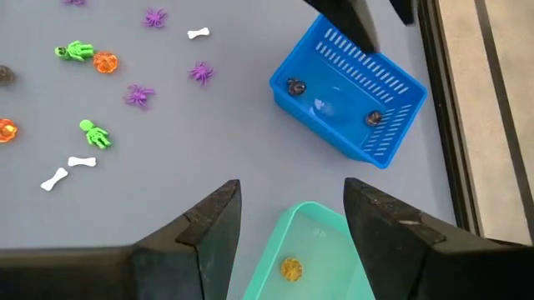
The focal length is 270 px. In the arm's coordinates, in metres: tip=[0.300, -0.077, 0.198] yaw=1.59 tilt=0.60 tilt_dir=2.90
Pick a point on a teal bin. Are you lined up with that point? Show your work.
Teal bin: at (310, 237)
Spot straight below the gripper: (245, 206)
Gap right in the picture ≈ 0.076 m
Gap up in the picture ≈ -0.036 m
Picture right, in the arm's axes = (cos(yaw), sin(yaw)) = (cos(1.59), sin(1.59)) = (-0.019, 1.000)
Picture up, in the arm's axes = (-sin(yaw), cos(yaw)) = (-1.000, -0.019)
Move = gap right × picture right + gap up × picture up = 0.076 × (-0.019, 1.000) + (-0.036) × (-1.000, -0.019) = (0.035, 0.077) m
Goal = tip + move = (0.300, -0.077) + (0.035, 0.077) = (0.335, 0.000) m
Length of the move = √(0.035² + 0.077²) = 0.085 m
Lined up (within 0.02 m)? 0.085 ≥ 0.02, so no
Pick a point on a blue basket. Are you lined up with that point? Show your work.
Blue basket: at (359, 84)
Spot straight below the gripper: (245, 206)
Gap right in the picture ≈ 0.145 m
Gap up in the picture ≈ 0.154 m
Picture right, in the arm's axes = (cos(yaw), sin(yaw)) = (cos(1.59), sin(1.59)) = (-0.019, 1.000)
Picture up, in the arm's axes = (-sin(yaw), cos(yaw)) = (-1.000, -0.019)
Move = gap right × picture right + gap up × picture up = 0.145 × (-0.019, 1.000) + 0.154 × (-1.000, -0.019) = (-0.157, 0.142) m
Goal = tip + move = (0.300, -0.077) + (-0.157, 0.142) = (0.143, 0.065) m
Length of the move = √((-0.157)² + 0.142²) = 0.212 m
Lined up (within 0.02 m)? 0.212 ≥ 0.02, so no
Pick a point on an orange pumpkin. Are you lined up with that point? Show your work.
Orange pumpkin: at (104, 58)
Spot straight below the gripper: (245, 206)
Gap right in the picture ≈ -0.160 m
Gap up in the picture ≈ 0.159 m
Picture right, in the arm's axes = (cos(yaw), sin(yaw)) = (cos(1.59), sin(1.59)) = (-0.019, 1.000)
Picture up, in the arm's axes = (-sin(yaw), cos(yaw)) = (-1.000, -0.019)
Move = gap right × picture right + gap up × picture up = -0.160 × (-0.019, 1.000) + 0.159 × (-1.000, -0.019) = (-0.156, -0.163) m
Goal = tip + move = (0.300, -0.077) + (-0.156, -0.163) = (0.144, -0.240) m
Length of the move = √((-0.156)² + (-0.163)²) = 0.226 m
Lined up (within 0.02 m)? 0.226 ≥ 0.02, so no
